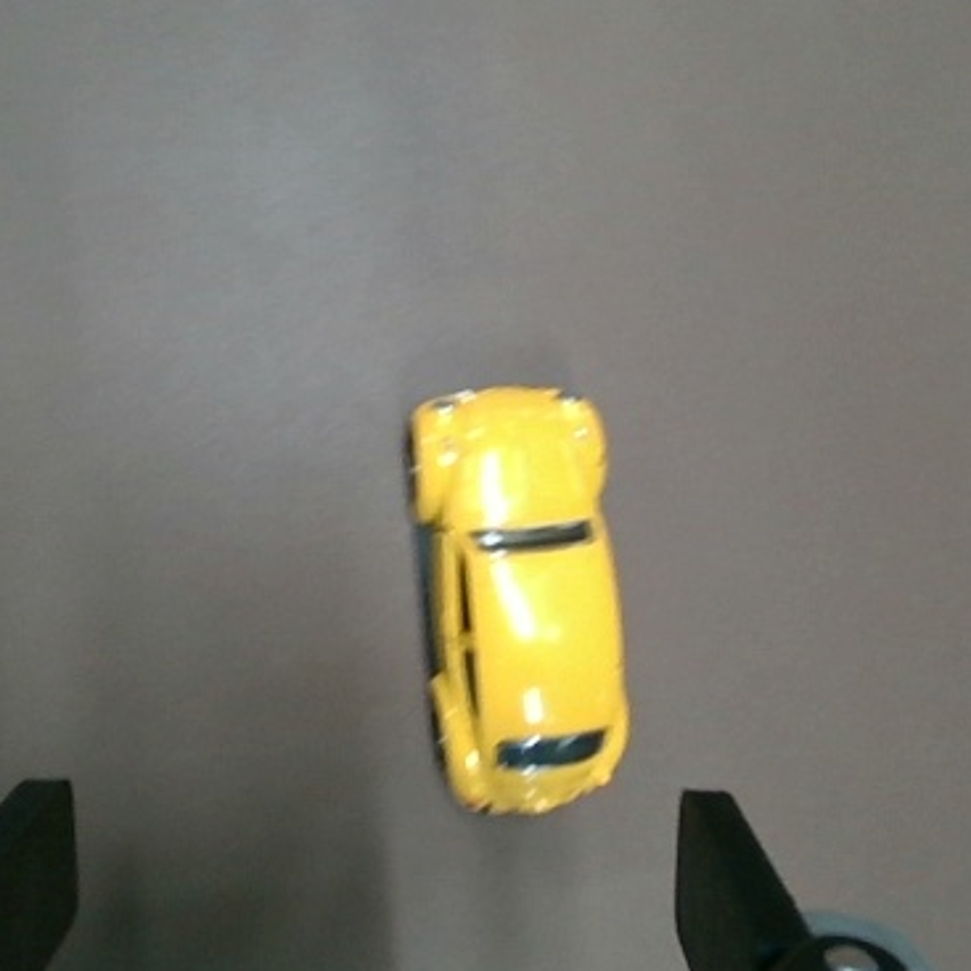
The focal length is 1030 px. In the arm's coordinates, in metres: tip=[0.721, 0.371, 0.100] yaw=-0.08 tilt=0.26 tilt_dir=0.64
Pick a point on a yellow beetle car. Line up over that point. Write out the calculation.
Yellow beetle car: at (501, 461)
Where the gripper would land: (329, 736)
Gap right in the picture ≈ 0.038 m
Gap up in the picture ≈ 0.066 m
Picture right, in the arm's axes = (cos(yaw), sin(yaw)) = (cos(-0.08), sin(-0.08)) = (0.997, -0.080)
Picture up, in the arm's axes = (-sin(yaw), cos(yaw)) = (0.080, 0.997)
Move = gap right × picture right + gap up × picture up = 0.038 × (0.997, -0.080) + 0.066 × (0.080, 0.997) = (0.043, 0.063) m
New position = tip + move = (0.721, 0.371) + (0.043, 0.063) = (0.764, 0.434) m
Distance to move = √(0.043² + 0.063²) = 0.076 m
Lined up before the move (within 0.02 m)? 0.076 ≥ 0.02, so no
